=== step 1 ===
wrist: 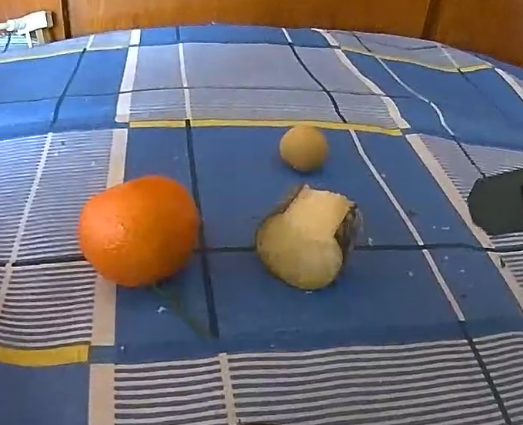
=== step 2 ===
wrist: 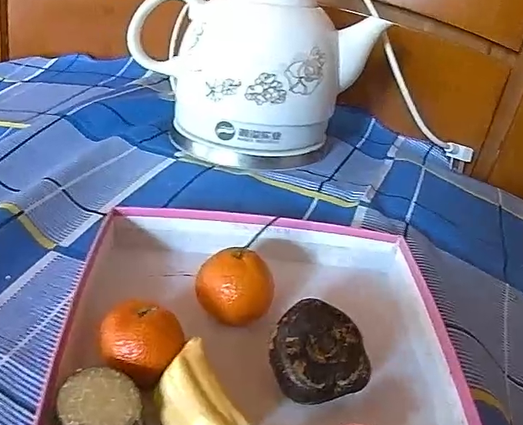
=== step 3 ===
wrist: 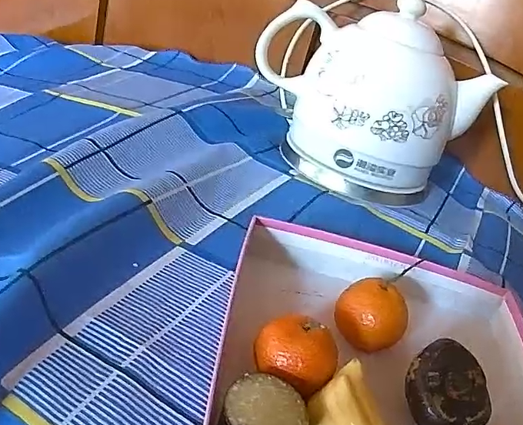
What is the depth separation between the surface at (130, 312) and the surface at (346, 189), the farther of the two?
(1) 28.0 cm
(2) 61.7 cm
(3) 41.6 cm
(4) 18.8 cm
(4) 18.8 cm
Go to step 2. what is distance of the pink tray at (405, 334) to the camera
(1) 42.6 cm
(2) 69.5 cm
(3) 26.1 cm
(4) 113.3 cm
(3) 26.1 cm
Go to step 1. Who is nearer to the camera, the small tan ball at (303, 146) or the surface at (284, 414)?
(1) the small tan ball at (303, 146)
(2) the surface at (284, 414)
(2) the surface at (284, 414)
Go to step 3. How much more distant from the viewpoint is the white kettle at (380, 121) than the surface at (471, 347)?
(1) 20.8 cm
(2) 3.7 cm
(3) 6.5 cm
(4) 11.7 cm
(4) 11.7 cm
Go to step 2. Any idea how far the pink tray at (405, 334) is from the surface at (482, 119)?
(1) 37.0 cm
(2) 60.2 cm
(1) 37.0 cm
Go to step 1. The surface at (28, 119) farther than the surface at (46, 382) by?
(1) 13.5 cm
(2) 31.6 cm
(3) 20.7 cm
(1) 13.5 cm
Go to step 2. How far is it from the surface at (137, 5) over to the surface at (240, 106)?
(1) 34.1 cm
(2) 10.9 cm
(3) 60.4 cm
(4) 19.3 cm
(1) 34.1 cm
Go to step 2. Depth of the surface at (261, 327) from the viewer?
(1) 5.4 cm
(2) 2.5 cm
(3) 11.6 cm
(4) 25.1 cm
(4) 25.1 cm
